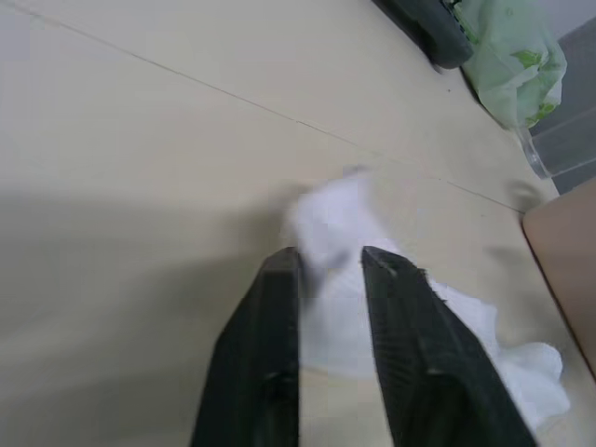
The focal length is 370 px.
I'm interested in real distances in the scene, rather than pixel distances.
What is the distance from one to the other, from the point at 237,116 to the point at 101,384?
12.0 cm

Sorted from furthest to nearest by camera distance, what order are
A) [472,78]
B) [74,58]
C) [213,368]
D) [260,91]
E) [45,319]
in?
[472,78] → [260,91] → [74,58] → [45,319] → [213,368]

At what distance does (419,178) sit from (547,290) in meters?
0.217

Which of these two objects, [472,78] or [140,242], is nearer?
[140,242]

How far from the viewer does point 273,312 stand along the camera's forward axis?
0.223ft

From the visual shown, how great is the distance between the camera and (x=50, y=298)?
0.089 metres

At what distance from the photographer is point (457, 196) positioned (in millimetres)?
304

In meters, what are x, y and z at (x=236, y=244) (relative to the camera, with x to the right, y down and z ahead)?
(-0.021, 0.007, 0.129)

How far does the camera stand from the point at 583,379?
332 millimetres

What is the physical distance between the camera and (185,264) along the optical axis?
115 millimetres

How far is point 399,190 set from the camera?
0.236 metres

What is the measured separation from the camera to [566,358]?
325 mm

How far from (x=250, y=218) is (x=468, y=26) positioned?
0.474 m

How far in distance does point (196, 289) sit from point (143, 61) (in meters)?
0.094

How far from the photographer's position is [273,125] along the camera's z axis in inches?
7.12

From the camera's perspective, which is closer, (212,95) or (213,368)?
(213,368)

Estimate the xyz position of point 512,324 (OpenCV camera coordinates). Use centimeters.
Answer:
(16.2, 7.6, 27.2)

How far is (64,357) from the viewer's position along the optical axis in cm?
8.6

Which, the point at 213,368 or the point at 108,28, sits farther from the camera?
the point at 108,28

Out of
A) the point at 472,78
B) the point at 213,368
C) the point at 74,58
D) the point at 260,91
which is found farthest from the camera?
the point at 472,78

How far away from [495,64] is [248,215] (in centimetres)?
46.0

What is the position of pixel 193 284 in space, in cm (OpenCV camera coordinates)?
(-3.2, 1.9, 11.3)
